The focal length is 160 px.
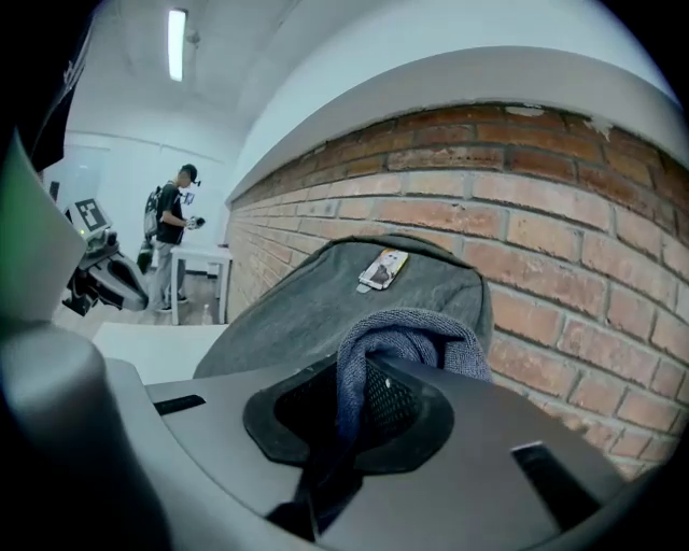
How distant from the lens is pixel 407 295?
0.156 m

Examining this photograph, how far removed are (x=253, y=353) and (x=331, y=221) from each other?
366 millimetres

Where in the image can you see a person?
(171, 231)

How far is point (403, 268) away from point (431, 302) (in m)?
0.072

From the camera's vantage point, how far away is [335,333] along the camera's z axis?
5.82 inches

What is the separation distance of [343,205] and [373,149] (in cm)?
16.4

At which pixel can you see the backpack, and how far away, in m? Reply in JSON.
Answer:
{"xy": [312, 308], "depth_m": 0.189}

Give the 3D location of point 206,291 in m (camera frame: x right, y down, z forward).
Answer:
(-2.254, 0.259, 1.999)

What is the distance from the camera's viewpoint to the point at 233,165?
2252mm

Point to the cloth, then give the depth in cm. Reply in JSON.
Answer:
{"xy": [405, 334], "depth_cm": 9.9}

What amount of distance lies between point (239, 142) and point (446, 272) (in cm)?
385.9

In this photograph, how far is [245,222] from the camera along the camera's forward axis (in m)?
1.211

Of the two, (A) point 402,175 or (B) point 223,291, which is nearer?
(A) point 402,175

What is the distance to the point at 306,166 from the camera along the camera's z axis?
573 millimetres

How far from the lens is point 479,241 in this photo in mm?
203

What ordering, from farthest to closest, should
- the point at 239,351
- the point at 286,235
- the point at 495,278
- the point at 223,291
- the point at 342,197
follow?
the point at 223,291 > the point at 286,235 > the point at 342,197 > the point at 495,278 > the point at 239,351

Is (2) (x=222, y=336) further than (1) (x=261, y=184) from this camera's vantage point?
No

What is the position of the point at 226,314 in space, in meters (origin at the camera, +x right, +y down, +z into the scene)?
(-1.391, 0.447, 1.505)

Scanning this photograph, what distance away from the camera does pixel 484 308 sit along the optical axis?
0.401 feet

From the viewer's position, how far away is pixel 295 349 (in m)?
0.143
